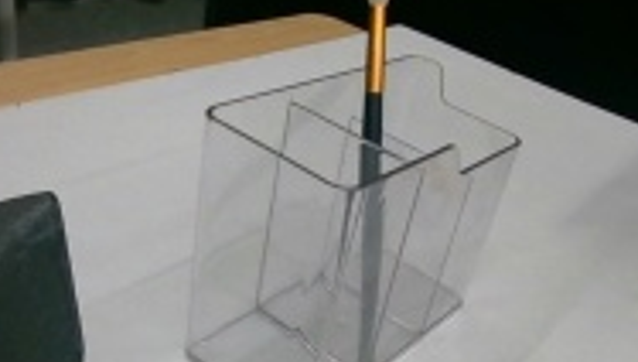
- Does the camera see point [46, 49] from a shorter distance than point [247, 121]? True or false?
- False.
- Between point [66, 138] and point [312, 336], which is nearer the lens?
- Point [312, 336].
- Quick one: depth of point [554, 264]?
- 39.7 centimeters.
